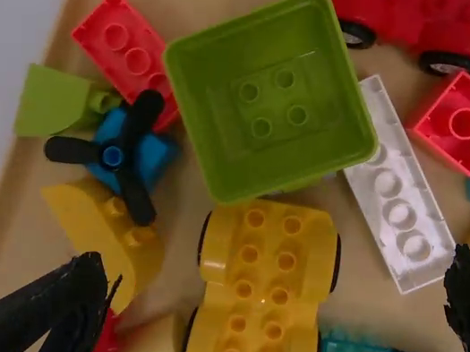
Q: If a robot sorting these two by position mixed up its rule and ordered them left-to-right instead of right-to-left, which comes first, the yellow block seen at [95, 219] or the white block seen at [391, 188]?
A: the yellow block
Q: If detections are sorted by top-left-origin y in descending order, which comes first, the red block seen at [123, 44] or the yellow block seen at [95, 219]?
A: the yellow block
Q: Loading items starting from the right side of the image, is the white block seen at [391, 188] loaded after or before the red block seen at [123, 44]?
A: before
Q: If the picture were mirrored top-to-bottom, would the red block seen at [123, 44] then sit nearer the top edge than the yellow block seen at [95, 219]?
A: no
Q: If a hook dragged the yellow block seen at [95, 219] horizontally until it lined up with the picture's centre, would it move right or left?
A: right
